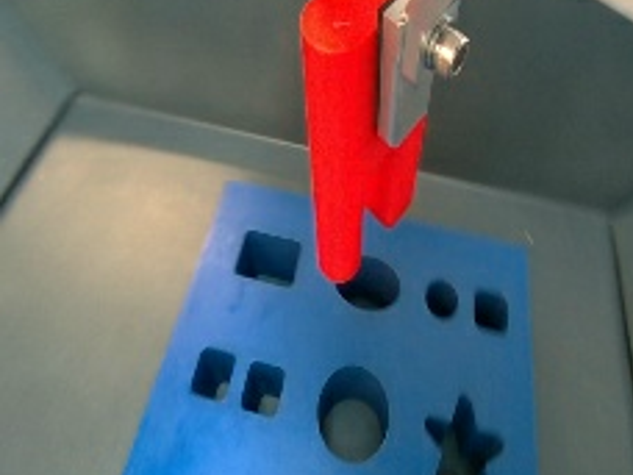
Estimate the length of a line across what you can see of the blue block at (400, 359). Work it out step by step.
Physical size ≈ 23.4 cm
Opposite edges: (165, 359), (531, 359)
Apparent size = 531 - 165 = 366 px
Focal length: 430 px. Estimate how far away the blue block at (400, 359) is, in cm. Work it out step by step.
Depth = focal length · physical size / apparent size = 430 · 23.4 / 366 = 27.5 cm
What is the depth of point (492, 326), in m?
0.316
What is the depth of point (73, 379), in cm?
31.6
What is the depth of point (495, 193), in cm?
40.4
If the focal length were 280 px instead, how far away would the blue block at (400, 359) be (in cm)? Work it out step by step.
Depth = focal length · physical size / apparent size = 280 · 23.4 / 366 = 17.9 cm
